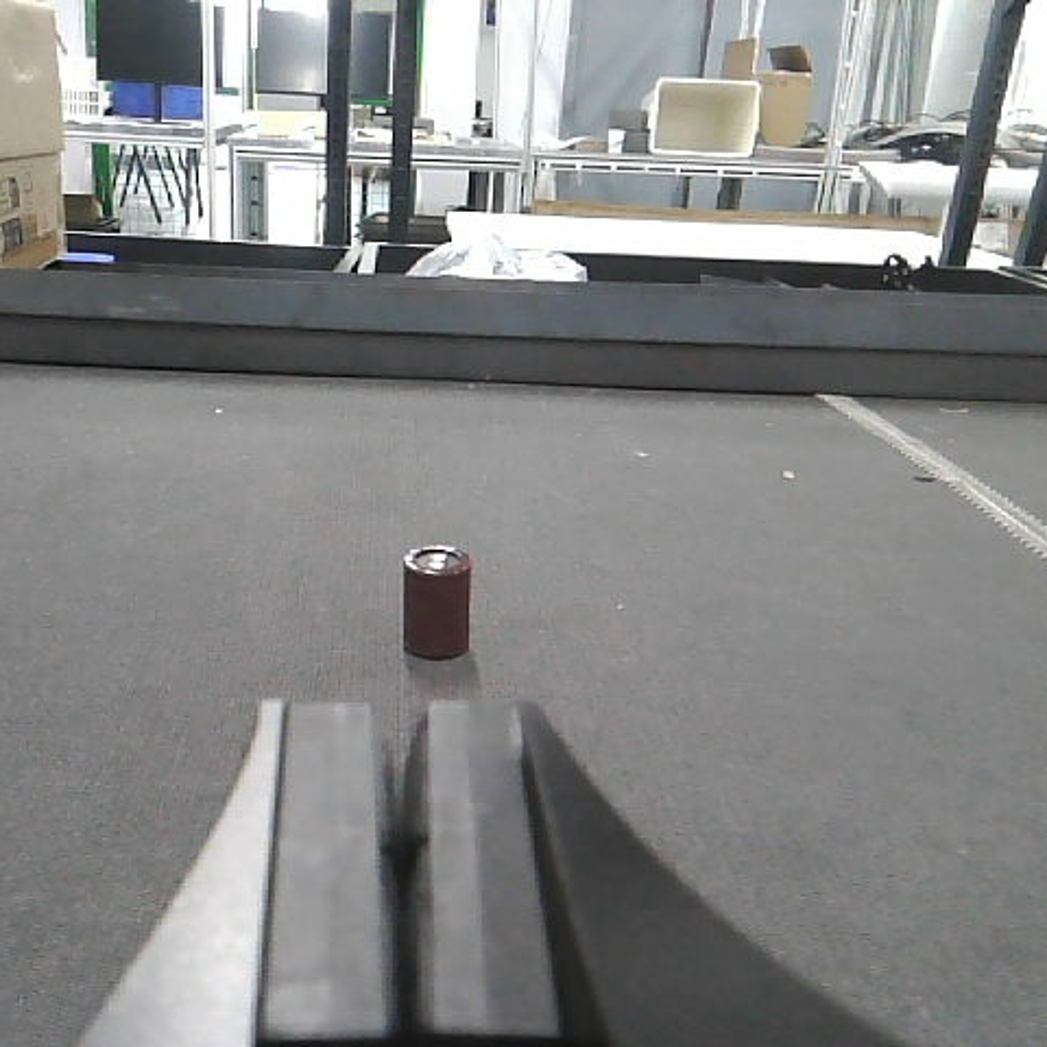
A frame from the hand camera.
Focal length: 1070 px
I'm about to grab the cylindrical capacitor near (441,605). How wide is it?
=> 28 mm
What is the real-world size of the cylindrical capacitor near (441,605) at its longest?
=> 50 mm
